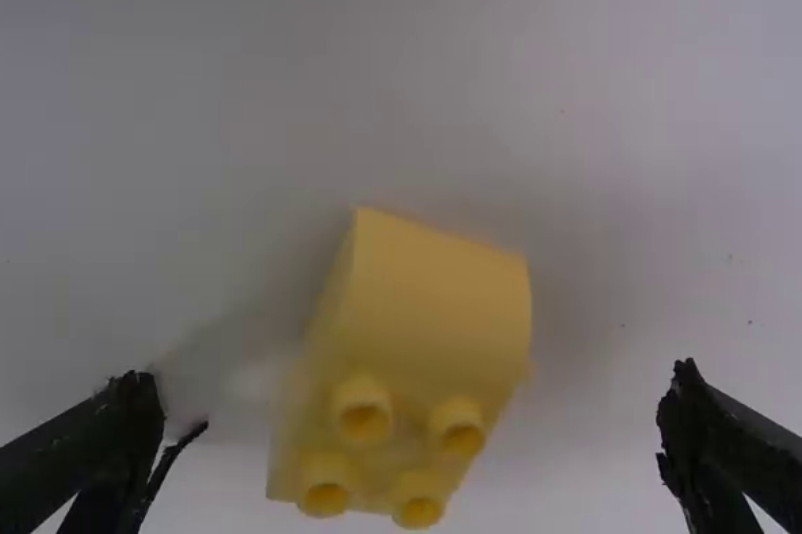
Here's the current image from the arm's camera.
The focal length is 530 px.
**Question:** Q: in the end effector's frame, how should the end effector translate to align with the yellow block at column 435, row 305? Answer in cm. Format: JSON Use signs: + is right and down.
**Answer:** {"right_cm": 0.4, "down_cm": -2.6}

